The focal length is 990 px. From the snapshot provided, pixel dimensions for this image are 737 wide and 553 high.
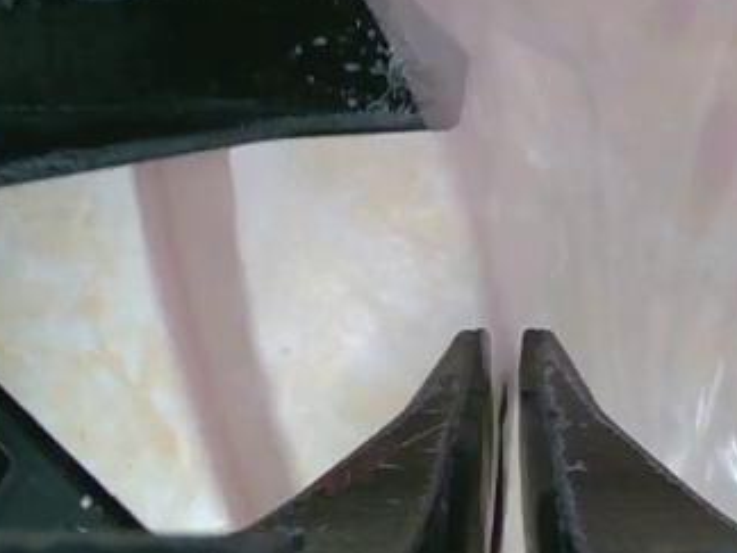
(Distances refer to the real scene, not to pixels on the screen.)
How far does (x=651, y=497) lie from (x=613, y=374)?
0.23m

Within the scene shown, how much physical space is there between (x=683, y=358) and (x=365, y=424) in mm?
108

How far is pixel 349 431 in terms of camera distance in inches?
13.34

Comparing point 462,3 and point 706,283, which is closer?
point 706,283

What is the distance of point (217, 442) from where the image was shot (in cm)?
35.9

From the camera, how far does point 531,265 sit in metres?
0.32

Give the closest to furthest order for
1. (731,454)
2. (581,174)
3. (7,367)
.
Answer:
(731,454), (581,174), (7,367)

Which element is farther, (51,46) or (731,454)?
(731,454)

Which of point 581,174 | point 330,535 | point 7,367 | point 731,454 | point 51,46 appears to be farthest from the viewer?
point 7,367

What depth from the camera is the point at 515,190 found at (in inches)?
13.09

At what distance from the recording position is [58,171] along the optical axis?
0.432 ft

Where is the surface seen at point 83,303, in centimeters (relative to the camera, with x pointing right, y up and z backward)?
(-10.6, -1.0, -39.6)

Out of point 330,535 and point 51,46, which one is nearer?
point 330,535

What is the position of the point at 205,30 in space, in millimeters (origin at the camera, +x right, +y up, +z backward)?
(-21, 32, -131)

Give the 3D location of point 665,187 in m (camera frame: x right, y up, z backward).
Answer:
(0.097, 0.029, -0.311)

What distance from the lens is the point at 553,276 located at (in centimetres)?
32.0

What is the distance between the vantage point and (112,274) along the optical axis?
39.3 centimetres

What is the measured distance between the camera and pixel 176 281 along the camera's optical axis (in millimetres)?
381

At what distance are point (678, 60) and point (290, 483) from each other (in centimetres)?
19.4

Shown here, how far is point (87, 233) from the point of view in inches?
15.84

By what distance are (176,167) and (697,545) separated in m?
0.34

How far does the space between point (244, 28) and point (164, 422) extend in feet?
0.85

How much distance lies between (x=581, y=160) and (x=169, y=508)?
0.19 meters
